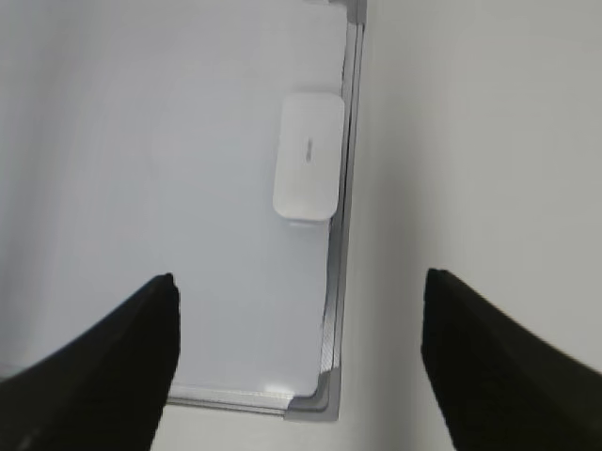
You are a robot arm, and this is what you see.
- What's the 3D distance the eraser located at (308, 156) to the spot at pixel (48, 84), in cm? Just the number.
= 30
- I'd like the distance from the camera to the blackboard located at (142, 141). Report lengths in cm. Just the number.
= 48
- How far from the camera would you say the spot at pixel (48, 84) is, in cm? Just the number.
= 50
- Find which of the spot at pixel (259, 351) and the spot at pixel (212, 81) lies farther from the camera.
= spot at pixel (212, 81)
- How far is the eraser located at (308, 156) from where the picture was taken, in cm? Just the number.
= 44
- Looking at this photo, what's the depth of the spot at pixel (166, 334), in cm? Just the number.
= 11
